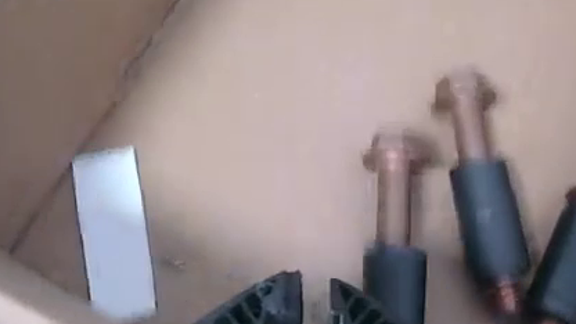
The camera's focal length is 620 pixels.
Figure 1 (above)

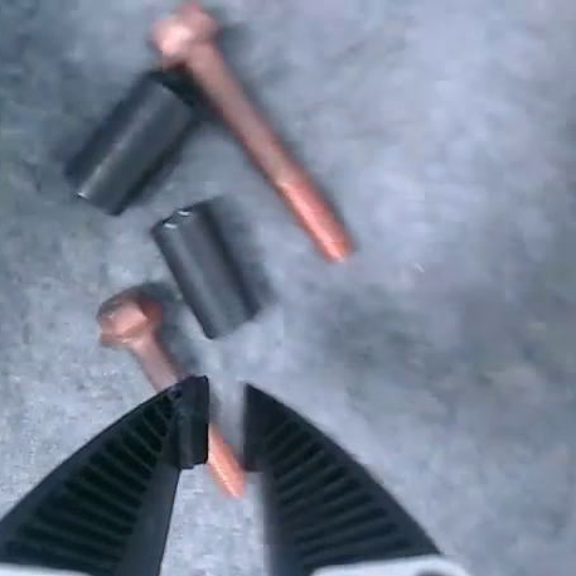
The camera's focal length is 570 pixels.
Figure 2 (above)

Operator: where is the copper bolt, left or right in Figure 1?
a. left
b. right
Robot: b
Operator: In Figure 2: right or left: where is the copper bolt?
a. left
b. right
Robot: a
